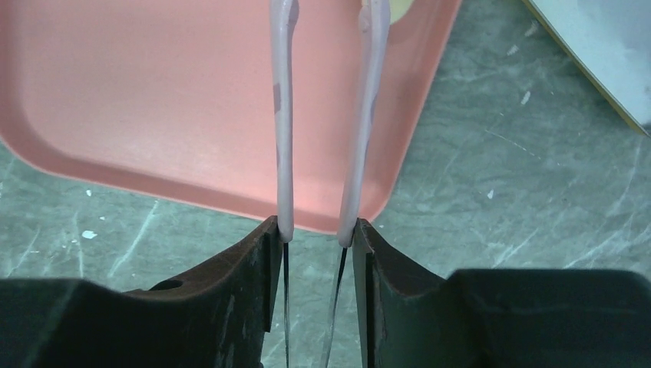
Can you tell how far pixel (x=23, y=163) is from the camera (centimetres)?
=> Somewhere near 19.1 centimetres.
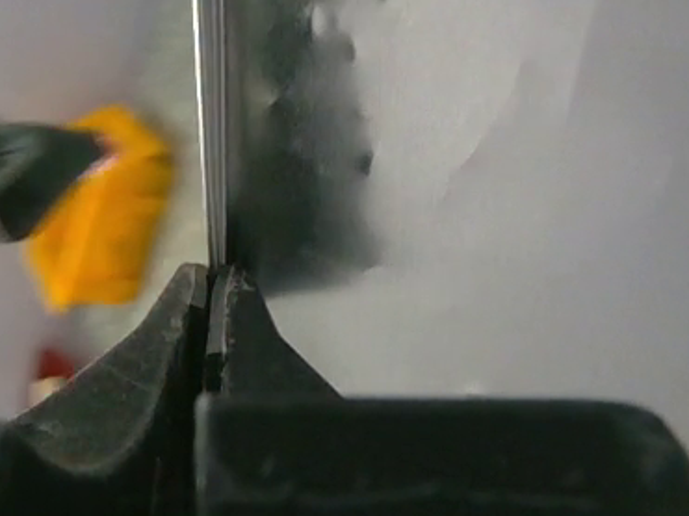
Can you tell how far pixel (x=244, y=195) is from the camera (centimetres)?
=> Somewhere near 14.2 centimetres.
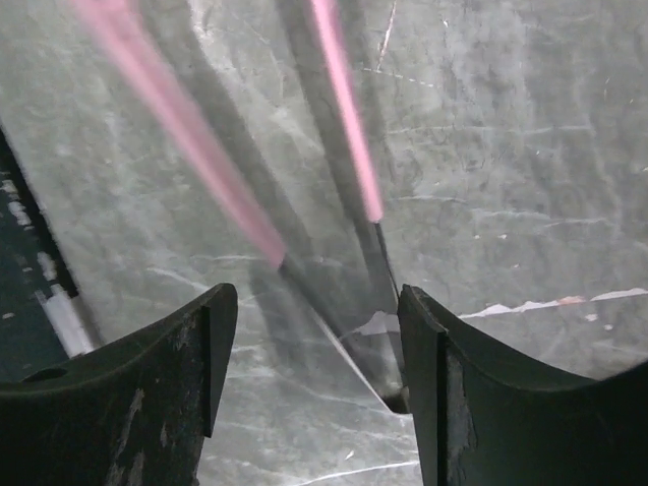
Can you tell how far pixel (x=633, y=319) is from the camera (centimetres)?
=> Somewhere near 16.7 centimetres.
